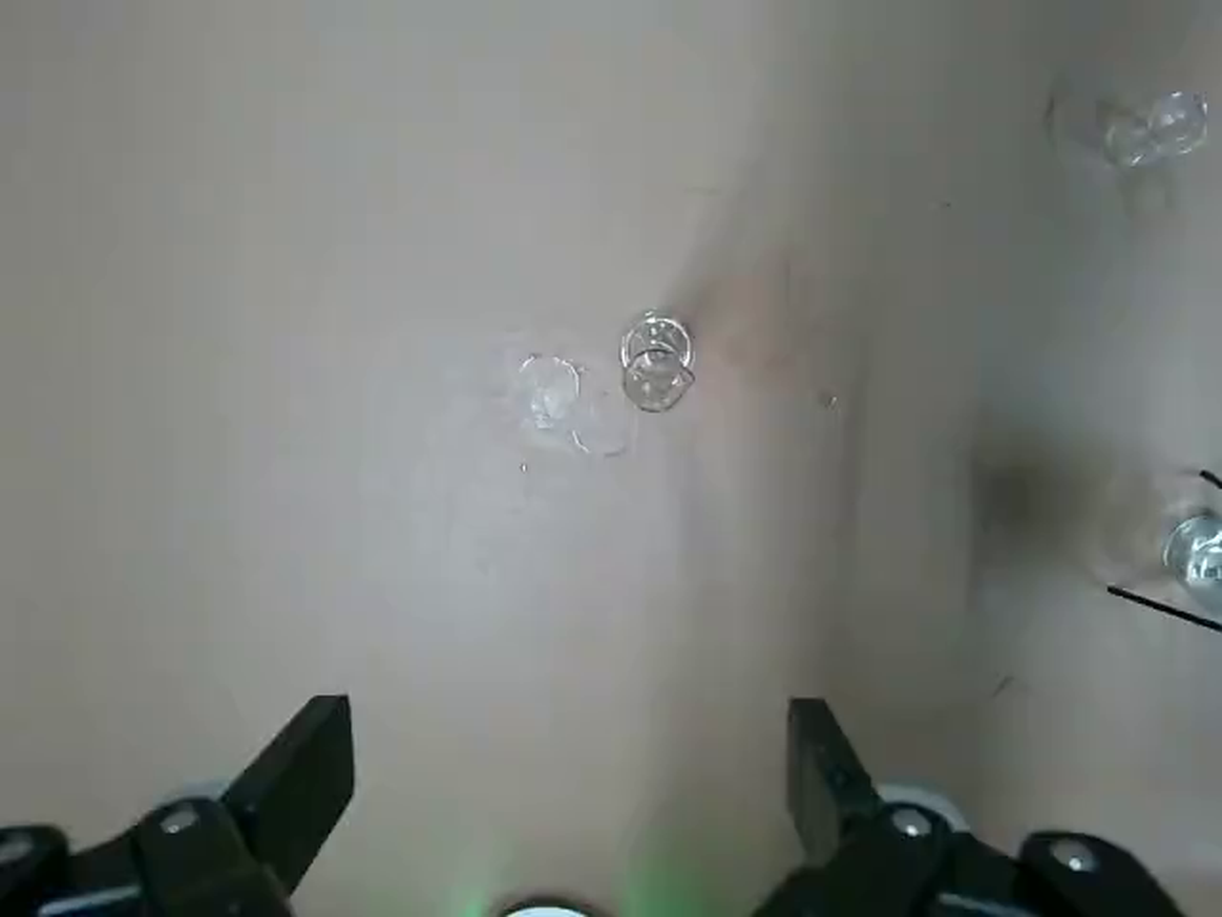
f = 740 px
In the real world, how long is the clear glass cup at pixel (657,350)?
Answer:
7.8cm
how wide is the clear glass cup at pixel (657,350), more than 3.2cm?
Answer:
yep
